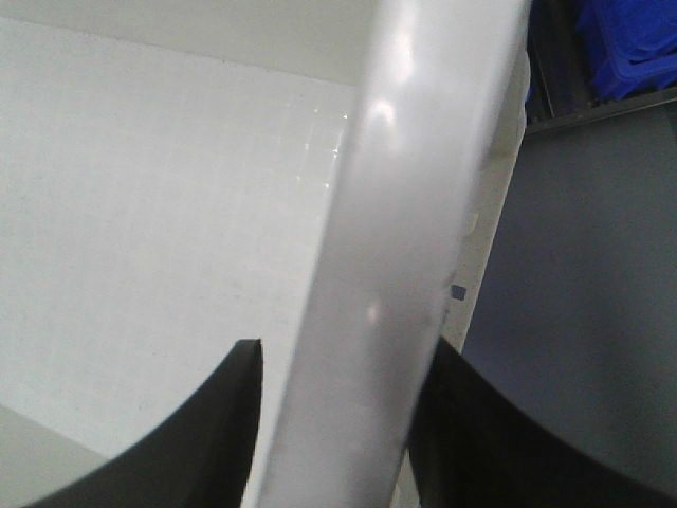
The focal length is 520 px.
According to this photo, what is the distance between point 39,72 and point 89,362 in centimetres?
19.3

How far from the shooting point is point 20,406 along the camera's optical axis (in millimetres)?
356

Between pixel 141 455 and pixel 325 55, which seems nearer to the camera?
pixel 141 455

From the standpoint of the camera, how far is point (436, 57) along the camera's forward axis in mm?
69

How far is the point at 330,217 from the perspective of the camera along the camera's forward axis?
0.282ft

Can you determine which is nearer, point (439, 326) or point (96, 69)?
point (439, 326)

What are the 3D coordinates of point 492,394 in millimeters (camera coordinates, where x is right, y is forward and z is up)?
(27, 93, -28)

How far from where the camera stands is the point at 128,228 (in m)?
0.324

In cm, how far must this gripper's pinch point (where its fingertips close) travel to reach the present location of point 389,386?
3.5

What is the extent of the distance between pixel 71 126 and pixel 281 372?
0.208 meters

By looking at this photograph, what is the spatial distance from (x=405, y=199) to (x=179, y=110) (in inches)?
10.29

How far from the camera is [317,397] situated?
8.8cm

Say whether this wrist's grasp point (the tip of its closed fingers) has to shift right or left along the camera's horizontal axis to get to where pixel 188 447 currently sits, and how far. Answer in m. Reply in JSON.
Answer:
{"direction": "left", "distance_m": 0.021}

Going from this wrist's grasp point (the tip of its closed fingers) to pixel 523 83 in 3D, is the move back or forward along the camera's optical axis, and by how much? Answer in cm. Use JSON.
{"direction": "forward", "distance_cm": 6.6}

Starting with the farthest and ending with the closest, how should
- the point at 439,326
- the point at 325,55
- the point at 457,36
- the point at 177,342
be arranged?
the point at 177,342 → the point at 325,55 → the point at 439,326 → the point at 457,36

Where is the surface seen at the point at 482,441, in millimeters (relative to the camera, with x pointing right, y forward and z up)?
(22, 81, -32)

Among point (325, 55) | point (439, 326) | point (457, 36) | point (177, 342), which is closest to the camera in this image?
point (457, 36)

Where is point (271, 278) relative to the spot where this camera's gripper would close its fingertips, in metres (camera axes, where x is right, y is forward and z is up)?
(-0.040, 0.191, 0.005)

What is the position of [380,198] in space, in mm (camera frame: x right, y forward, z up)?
(7, 82, 6)

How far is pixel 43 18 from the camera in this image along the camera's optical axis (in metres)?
0.338

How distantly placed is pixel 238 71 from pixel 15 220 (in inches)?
7.28

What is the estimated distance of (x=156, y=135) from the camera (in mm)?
316

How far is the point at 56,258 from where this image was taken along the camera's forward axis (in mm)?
343

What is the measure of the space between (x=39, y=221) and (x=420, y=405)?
1.049ft

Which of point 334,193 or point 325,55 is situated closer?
point 334,193

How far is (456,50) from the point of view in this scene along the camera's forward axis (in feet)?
0.224

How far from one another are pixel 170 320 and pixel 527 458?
10.88 inches
